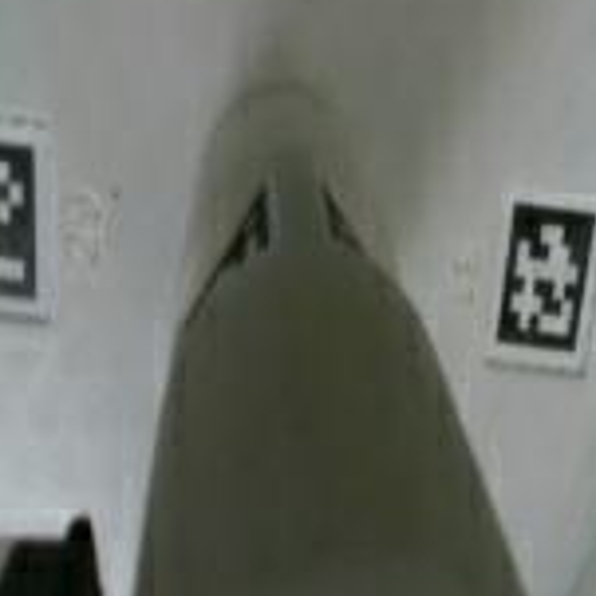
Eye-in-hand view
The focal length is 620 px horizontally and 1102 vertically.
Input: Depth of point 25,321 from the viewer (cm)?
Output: Approximately 13.8cm.
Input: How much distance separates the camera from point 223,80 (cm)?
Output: Approximately 13.0cm.
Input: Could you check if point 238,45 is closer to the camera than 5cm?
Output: No.
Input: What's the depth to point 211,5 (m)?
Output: Approximately 0.126m.
